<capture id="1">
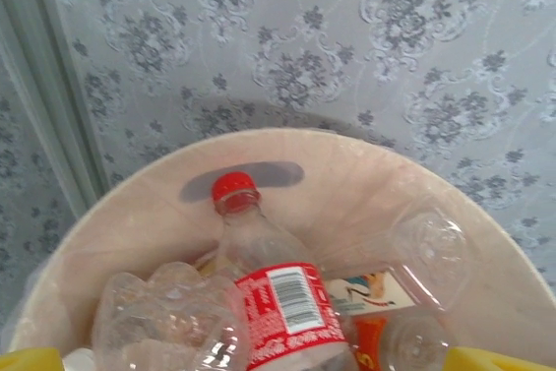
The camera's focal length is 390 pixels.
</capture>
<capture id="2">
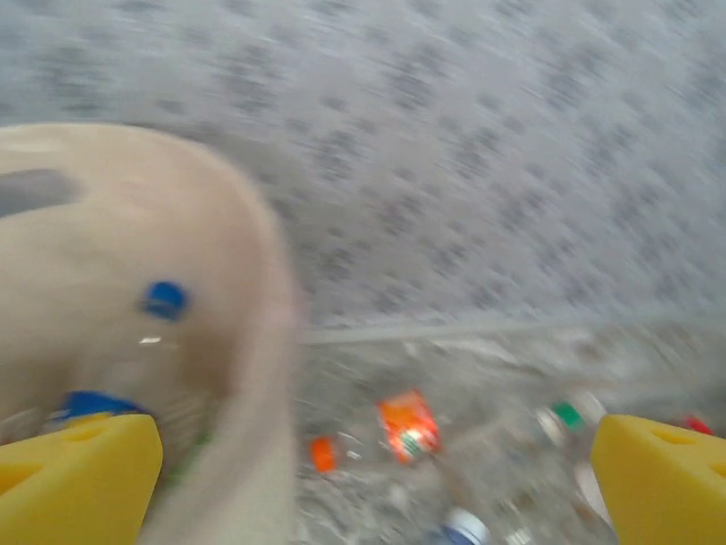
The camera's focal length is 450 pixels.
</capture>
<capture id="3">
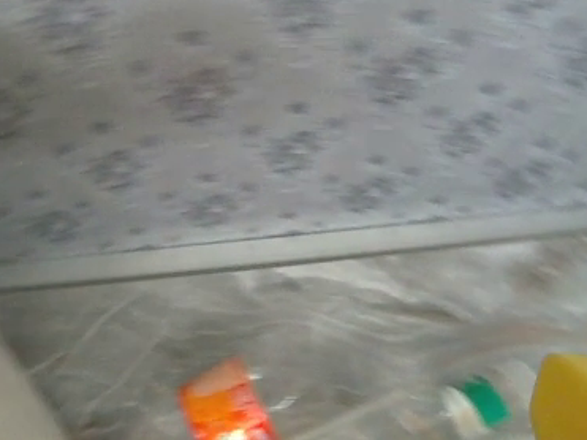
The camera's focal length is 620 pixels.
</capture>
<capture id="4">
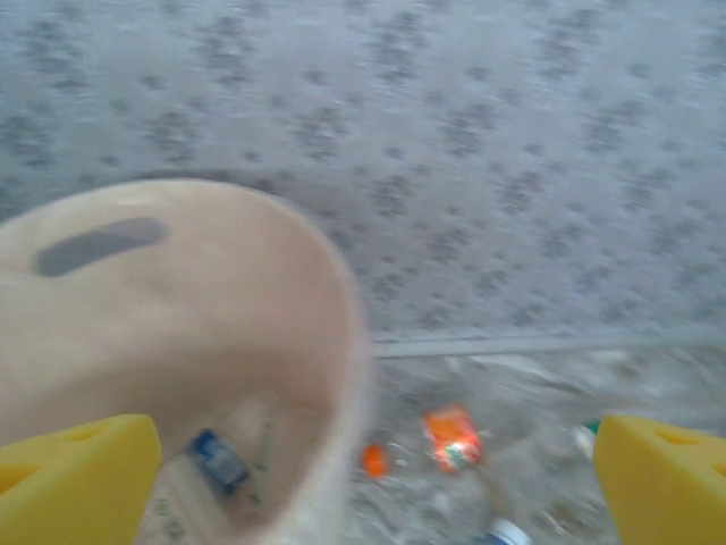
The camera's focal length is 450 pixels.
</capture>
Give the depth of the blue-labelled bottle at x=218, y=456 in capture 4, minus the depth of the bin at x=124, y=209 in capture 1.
196 mm
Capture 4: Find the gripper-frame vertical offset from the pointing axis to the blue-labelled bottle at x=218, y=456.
down 263 mm
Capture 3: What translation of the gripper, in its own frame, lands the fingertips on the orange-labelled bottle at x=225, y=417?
left 0 mm, then down 217 mm, then forward 187 mm
